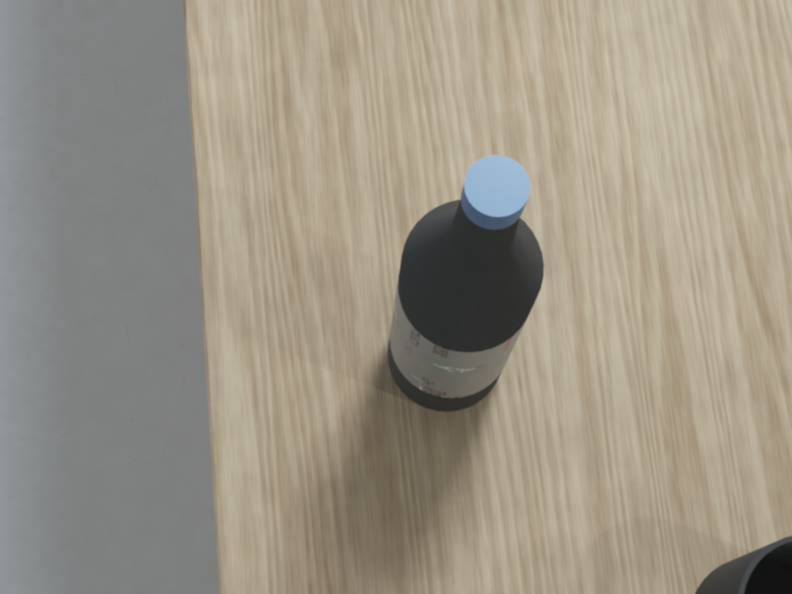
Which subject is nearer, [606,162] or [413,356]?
[413,356]

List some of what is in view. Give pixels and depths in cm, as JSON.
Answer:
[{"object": "bottle", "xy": [465, 289], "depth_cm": 71.4}]

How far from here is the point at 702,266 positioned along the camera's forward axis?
95.5 cm

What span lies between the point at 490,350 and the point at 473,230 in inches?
5.14

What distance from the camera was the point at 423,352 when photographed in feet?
2.634

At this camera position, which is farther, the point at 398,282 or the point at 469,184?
the point at 398,282

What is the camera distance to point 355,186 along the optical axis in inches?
37.82

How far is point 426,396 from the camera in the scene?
0.889 m

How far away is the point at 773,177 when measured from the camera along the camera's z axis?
976 millimetres

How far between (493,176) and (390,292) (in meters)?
0.305

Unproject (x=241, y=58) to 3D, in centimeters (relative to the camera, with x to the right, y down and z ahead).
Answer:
(-10.7, -16.6, 98.5)

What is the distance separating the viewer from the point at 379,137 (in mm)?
972

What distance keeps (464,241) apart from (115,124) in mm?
1328

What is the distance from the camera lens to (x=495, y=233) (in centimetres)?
66.0

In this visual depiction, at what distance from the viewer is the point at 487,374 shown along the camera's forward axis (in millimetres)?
841

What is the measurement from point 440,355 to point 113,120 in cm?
124.0

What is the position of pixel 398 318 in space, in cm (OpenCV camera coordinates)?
(0.2, 1.2, 80.6)

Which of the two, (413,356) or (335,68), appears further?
(335,68)
